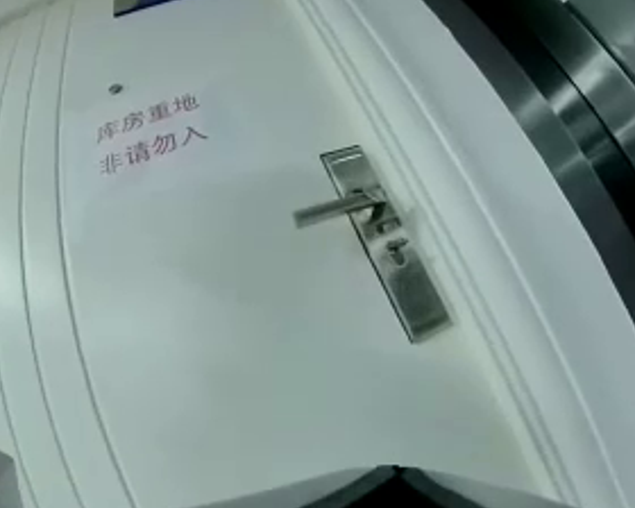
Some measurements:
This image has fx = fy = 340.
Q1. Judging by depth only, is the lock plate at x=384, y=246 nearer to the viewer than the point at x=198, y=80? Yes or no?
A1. yes

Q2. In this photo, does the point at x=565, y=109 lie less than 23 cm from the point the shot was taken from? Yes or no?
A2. no

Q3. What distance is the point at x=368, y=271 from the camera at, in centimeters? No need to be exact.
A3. Somewhere near 50 cm.

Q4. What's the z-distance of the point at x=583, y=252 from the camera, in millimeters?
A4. 466 mm from the camera.

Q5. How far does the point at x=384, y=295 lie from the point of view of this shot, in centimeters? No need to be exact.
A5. 48 cm.

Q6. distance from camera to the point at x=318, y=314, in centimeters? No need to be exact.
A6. 47 cm from the camera.

